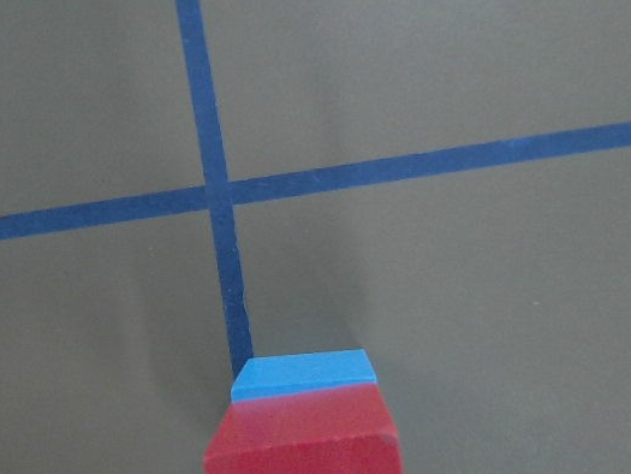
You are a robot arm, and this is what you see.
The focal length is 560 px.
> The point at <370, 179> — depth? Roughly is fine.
24 cm
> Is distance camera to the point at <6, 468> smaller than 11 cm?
No
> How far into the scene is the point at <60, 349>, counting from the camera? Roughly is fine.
24 cm
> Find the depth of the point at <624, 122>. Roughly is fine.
24 cm
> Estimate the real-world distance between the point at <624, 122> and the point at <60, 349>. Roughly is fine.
26 cm
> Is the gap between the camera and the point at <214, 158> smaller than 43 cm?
Yes
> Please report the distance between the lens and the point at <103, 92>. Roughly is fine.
24 cm
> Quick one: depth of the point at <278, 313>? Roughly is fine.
24 cm
